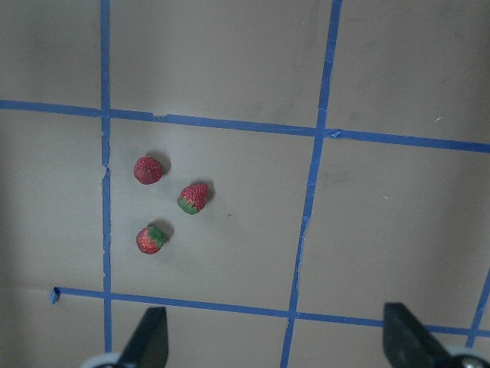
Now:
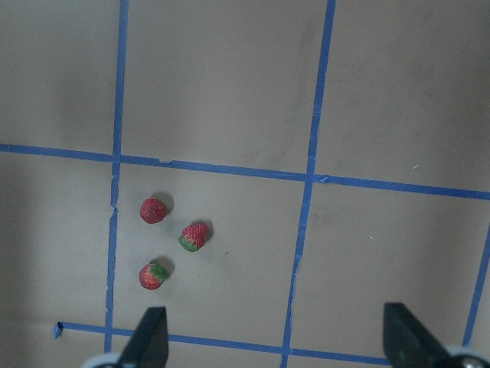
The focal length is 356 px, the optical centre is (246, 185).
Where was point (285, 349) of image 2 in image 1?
[292, 313]
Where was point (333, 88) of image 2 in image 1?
[349, 28]
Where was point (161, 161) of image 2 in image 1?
[154, 115]
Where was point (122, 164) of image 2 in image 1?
[112, 119]
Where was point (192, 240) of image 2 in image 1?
[192, 201]
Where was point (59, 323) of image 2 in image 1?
[55, 289]
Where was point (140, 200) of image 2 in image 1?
[134, 159]
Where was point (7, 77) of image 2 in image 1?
out of view
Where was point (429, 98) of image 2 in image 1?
[459, 39]
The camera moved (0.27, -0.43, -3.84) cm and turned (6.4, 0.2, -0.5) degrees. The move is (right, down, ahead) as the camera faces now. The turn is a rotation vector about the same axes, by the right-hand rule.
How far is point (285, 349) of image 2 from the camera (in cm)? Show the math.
Match in image 1: (292, 313)
Lens distortion: small
Corrected for the turn = (292, 313) rotated by (-6.4, -0.2, 0.5) degrees = (292, 360)
Disparity in y = 360 - 349 = 11 px
Pixels from centre = 360 - 185 = 175 px
Depth = (focal length * move down - pixels from centre * move ahead) / disparity = (356 * (-0.43) - 175 * (-3.84)) / 11 = (-153.08 - (-672)) / 11 = 518.92 / 11 = 47.2 cm
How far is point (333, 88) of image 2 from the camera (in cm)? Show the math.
Match in image 1: (349, 28)
Lens distortion: small
Corrected for the turn = (349, 28) rotated by (-6.4, -0.2, 0.5) degrees = (345, 74)
Disparity in y = 74 - 88 = -14 px
Pixels from centre = 74 - 185 = -111 px
Depth = (focal length * move down - pixels from centre * move ahead) / disparity = (356 * (-0.43) - (-111) * (-3.84)) / (-14) = (-153.08 - 426.24) / (-14) = -579.32 / (-14) = 41.4 cm
